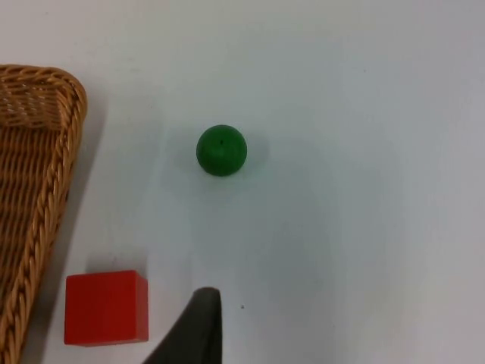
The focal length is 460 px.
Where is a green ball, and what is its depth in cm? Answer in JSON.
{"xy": [221, 150], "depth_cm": 38.6}
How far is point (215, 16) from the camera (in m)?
0.48
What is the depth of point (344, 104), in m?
0.44
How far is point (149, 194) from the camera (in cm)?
40.8
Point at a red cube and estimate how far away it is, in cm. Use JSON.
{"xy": [107, 307], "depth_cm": 32.5}
